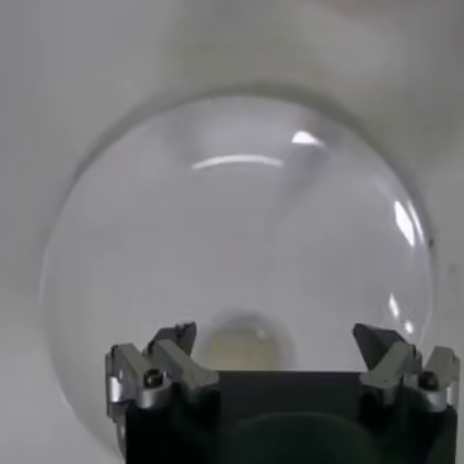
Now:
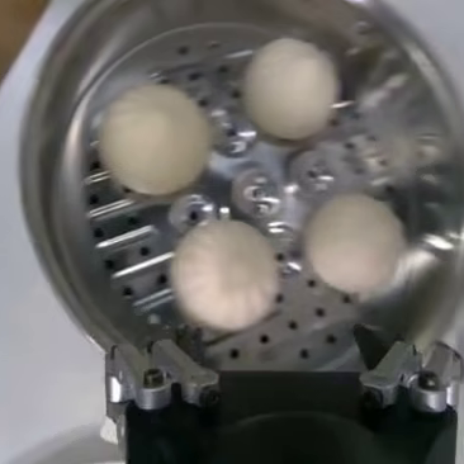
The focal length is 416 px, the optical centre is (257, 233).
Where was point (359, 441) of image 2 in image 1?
on the gripper
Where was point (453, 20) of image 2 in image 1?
out of view
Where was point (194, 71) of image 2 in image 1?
out of view
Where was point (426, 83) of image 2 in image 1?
out of view
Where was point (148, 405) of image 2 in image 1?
on the gripper
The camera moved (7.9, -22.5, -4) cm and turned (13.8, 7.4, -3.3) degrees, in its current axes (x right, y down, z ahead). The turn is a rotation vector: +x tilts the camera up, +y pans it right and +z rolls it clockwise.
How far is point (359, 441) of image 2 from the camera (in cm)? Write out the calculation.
In image 1: it moves with the camera, so can't triangulate
Depth by eye ≈ 12.8 cm
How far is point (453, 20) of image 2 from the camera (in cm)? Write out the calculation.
In image 1: out of view, so can't triangulate
Depth by eye ≈ 61.0 cm
